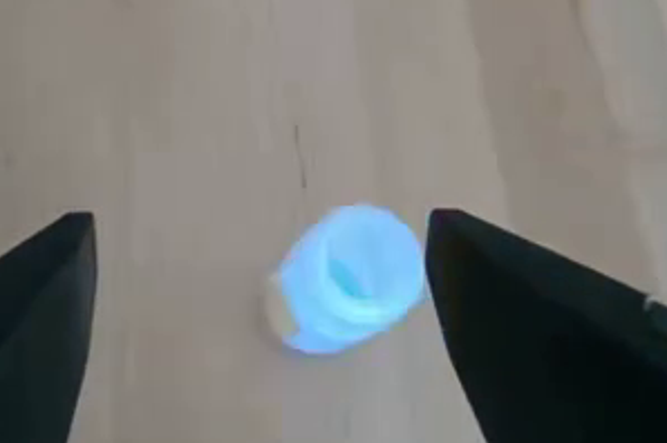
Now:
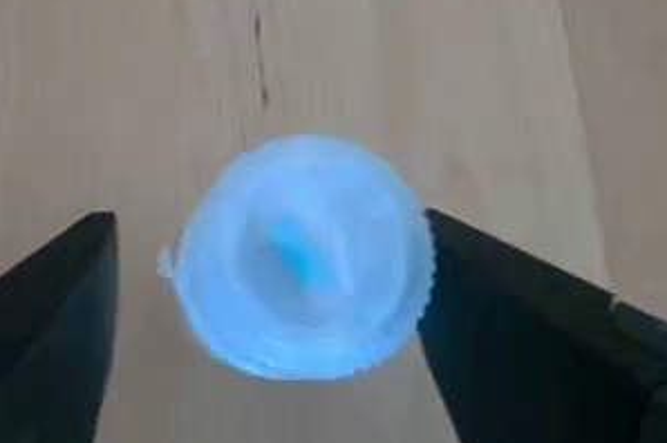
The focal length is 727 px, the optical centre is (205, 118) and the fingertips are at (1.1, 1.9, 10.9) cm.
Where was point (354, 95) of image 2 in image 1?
[360, 177]
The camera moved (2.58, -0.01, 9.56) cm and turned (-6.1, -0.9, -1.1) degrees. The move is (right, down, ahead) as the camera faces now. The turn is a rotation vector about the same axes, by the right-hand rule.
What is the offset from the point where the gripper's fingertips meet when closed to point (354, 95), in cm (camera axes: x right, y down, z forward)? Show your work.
Same point in image 1: (360, 177)
Lens distortion: small
Corrected for the turn = (360, 177) rotated by (6.1, 0.9, 1.1) degrees = (371, 103)
Shift in x = 371 - 354 = 17 px
Pixels from centre = 371 - 205 = 166 px
Depth = (focal length * move right - pixels from centre * move ahead) / shift = (727 * 2.58 - 166 * 9.56) / 17 = (1875.66 - 1586.96) / 17 = 288.7 / 17 = 17.0 cm
Right of the camera = (x - centre x) * depth / focal length = (354 - 205) * 17.0 / 727 = 3.5 cm
Down from the camera = (y - centre y) * depth / focal length = (95 - 118) * 17.0 / 727 = -0.5 cm
Offset = (right, down, depth) - fingertips = (3.5, -0.5, 17.0) - (1.1, 1.9, 10.9) = (2.4, -2.4, 6.1) cm
Would closing now pinch that exact spot? no
